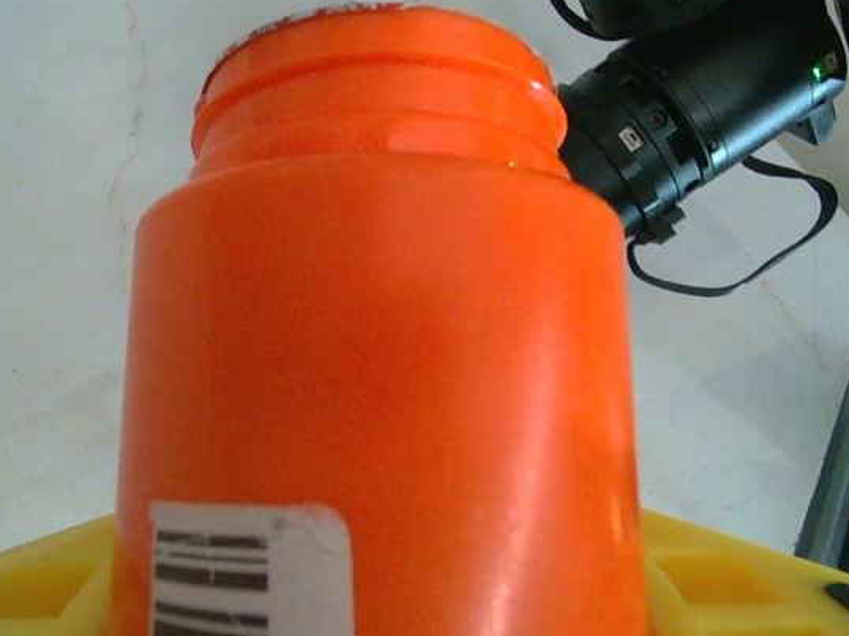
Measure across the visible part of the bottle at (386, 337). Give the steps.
Real size ~ 5.0 cm
Edges: (128, 337), (628, 337)
Size in pixels = 628 - 128 = 500 px
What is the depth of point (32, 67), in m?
0.28
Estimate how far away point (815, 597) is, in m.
0.06
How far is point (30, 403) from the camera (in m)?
0.22
